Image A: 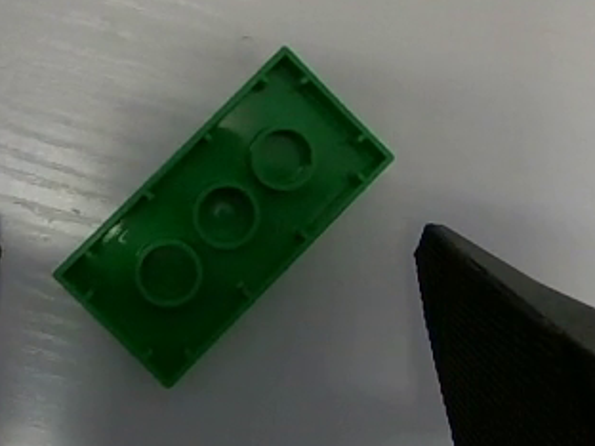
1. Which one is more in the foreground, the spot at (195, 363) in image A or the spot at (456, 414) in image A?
spot at (456, 414) in image A
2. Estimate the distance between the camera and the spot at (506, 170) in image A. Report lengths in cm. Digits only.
16
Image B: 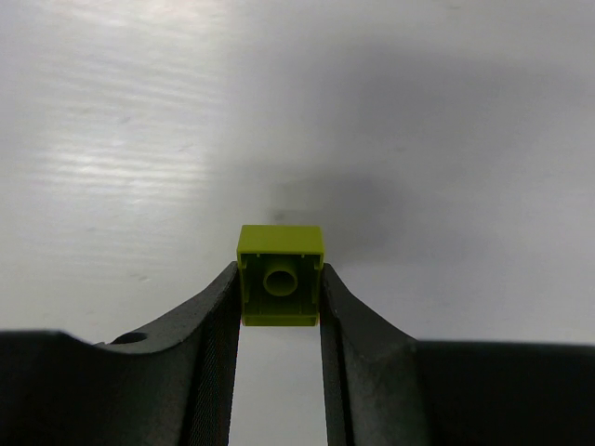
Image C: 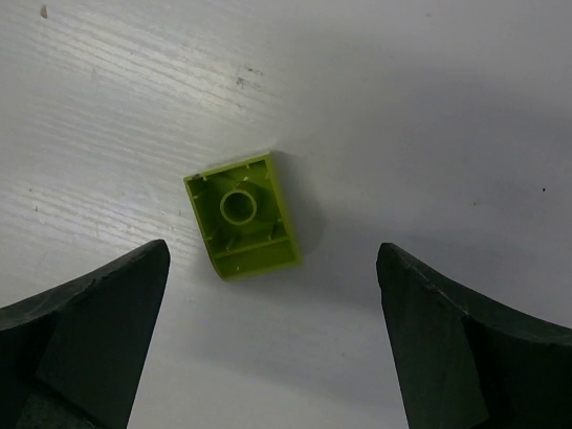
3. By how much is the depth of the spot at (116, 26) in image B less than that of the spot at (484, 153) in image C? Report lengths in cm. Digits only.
2
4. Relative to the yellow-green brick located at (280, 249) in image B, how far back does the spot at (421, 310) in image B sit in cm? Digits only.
8
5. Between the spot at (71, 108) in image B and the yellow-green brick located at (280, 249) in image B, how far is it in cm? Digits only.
10
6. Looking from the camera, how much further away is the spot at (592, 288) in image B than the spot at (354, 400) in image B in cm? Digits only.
15
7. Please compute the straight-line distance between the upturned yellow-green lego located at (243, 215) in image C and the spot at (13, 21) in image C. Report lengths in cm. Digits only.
11
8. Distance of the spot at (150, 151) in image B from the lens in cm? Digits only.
16
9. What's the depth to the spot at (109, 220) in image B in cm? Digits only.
17
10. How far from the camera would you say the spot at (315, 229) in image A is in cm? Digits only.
15
